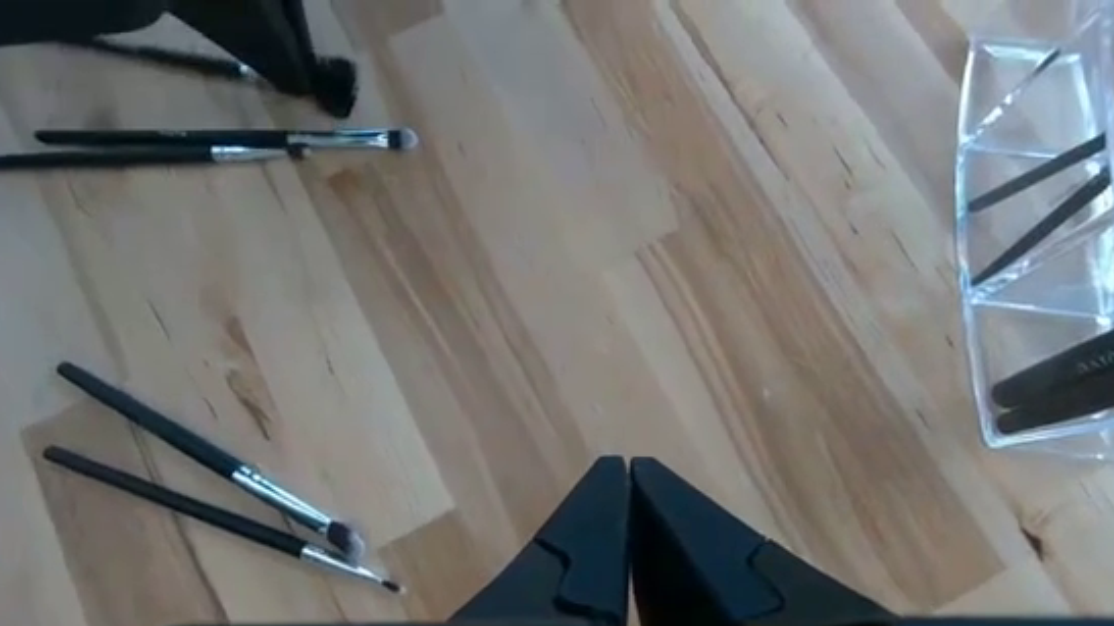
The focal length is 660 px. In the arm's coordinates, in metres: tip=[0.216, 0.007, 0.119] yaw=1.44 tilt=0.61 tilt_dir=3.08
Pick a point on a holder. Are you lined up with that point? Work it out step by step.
Holder: pixel (1084, 155)
Going straight down, the gripper lands at: (620, 511)
Offset right in the image ≈ 0.176 m
Offset up in the image ≈ 0.128 m
Image right, in the arm's axes = (cos(yaw), sin(yaw)) = (cos(1.44), sin(1.44)) = (0.130, 0.991)
Image up, in the arm's axes = (-sin(yaw), cos(yaw)) = (-0.991, 0.130)
Move = offset right × image right + offset up × image up = 0.176 × (0.130, 0.991) + 0.128 × (-0.991, 0.130) = (-0.104, 0.191) m
New position = tip + move = (0.216, 0.007) + (-0.104, 0.191) = (0.112, 0.198) m
Distance to move = √((-0.104)² + 0.191²) = 0.217 m
Lined up (within 0.02 m)? 0.217 ≥ 0.02, so no
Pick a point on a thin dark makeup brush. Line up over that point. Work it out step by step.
Thin dark makeup brush: pixel (186, 441)
Going straight down, the gripper lands at: (620, 511)
Offset right in the image ≈ -0.159 m
Offset up in the image ≈ 0.025 m
Image right, in the arm's axes = (cos(yaw), sin(yaw)) = (cos(1.44), sin(1.44)) = (0.130, 0.991)
Image up, in the arm's axes = (-sin(yaw), cos(yaw)) = (-0.991, 0.130)
Move = offset right × image right + offset up × image up = -0.159 × (0.130, 0.991) + 0.025 × (-0.991, 0.130) = (-0.045, -0.154) m
New position = tip + move = (0.216, 0.007) + (-0.045, -0.154) = (0.171, -0.147) m
Distance to move = √((-0.045)² + (-0.154)²) = 0.160 m
Lined up before the move (within 0.02 m)? 0.160 ≥ 0.02, so no
